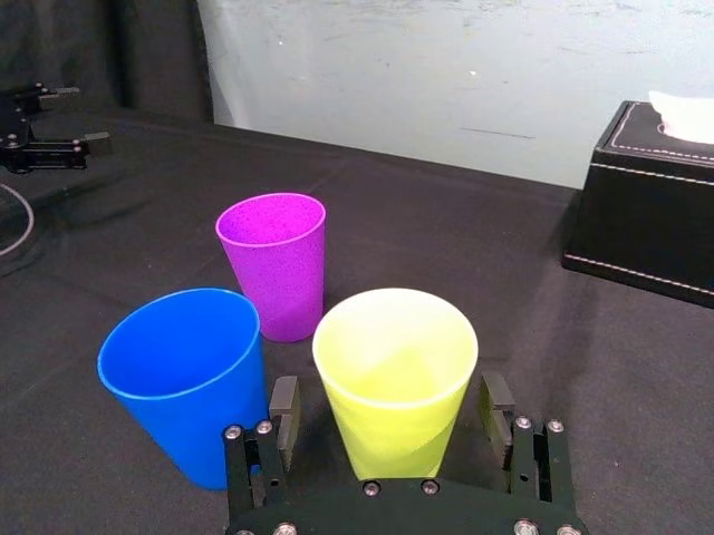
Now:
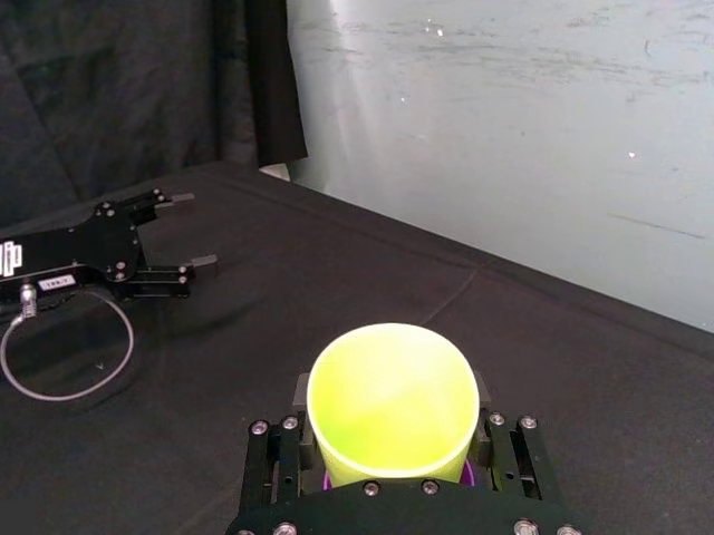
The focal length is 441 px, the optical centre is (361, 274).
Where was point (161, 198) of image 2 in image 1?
[44, 90]
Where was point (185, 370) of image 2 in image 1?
[90, 246]
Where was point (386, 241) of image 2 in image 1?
[271, 148]
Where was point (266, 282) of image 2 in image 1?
[161, 184]
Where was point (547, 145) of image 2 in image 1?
[408, 72]
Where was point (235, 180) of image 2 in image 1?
[120, 118]
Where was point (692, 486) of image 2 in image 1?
[498, 255]
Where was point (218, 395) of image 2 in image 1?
[124, 257]
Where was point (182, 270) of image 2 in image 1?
[76, 142]
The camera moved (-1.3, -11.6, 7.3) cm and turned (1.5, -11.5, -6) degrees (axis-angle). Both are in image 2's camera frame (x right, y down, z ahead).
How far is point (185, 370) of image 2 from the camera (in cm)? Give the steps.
Same point in image 1: (90, 246)
Lens distortion: small
Without the rotation = (90, 246) rotated by (-1.5, 11.5, 6) degrees = (203, 238)
Shift in y = 238 - 370 = -132 px
Pixels from centre = 238 - 274 = -36 px
Depth = (focal length * move down - pixels from centre * move ahead) / shift = (441 * (-11.6) - (-36) * 7.3) / (-132) = (-5115.6 - (-262.8)) / (-132) = -4852.8 / (-132) = 36.8 cm
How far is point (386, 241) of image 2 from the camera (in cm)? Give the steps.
Same point in image 1: (271, 148)
Lens distortion: small
Without the rotation = (271, 148) rotated by (-1.5, 11.5, 6) degrees = (374, 159)
Shift in y = 159 - 241 = -82 px
Pixels from centre = 159 - 274 = -115 px
Depth = (focal length * move down - pixels from centre * move ahead) / shift = (441 * (-11.6) - (-115) * 7.3) / (-82) = (-5115.6 - (-839.5)) / (-82) = -4276.1 / (-82) = 52.1 cm
